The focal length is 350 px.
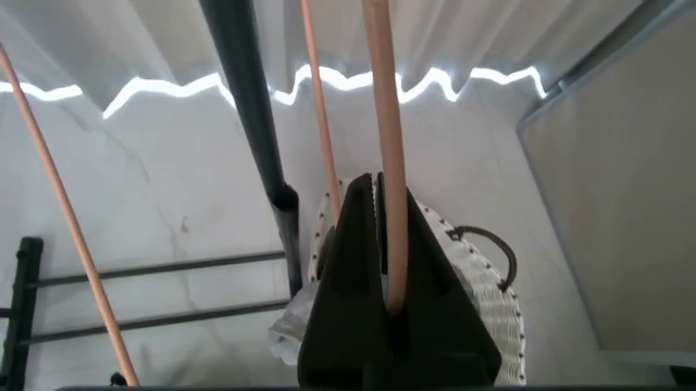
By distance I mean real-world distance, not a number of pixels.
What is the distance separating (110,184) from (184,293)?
0.412m

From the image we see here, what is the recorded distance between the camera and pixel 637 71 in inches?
36.16

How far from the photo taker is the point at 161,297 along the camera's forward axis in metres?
0.991

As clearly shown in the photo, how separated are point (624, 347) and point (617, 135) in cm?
61.6

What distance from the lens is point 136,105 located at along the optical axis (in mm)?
1149

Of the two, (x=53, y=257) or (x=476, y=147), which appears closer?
(x=53, y=257)

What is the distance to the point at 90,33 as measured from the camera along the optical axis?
94.1cm

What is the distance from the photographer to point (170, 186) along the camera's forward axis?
108.7 cm

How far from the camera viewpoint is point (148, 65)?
1.082 meters

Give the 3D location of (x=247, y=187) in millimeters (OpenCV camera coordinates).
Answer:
(-310, -29, 1117)

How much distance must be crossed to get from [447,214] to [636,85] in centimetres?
61.7

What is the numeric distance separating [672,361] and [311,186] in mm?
1088

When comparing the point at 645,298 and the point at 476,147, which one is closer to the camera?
the point at 645,298

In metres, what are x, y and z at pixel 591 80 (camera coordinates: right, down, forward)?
(0.737, -0.348, 1.044)

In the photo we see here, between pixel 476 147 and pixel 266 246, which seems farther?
pixel 476 147

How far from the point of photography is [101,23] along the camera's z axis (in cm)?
92.5

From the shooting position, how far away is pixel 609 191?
1014mm

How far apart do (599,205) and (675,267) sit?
9.47 inches

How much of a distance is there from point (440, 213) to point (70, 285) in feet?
3.678

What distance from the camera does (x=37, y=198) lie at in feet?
3.363

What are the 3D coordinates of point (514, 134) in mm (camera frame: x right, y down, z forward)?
(635, -234, 1314)
